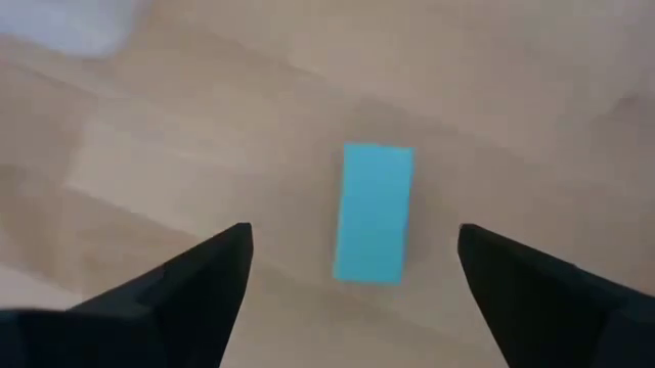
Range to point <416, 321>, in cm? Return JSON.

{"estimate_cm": 15}

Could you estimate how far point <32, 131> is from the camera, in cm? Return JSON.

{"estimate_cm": 16}

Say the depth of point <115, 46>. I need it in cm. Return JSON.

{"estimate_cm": 16}

